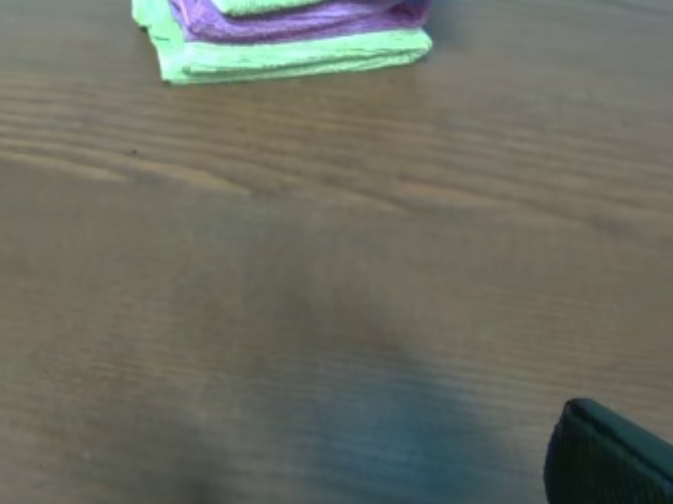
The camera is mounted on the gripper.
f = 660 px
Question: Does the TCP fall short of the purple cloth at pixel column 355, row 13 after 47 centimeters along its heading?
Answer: No

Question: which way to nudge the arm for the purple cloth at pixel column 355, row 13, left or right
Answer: right

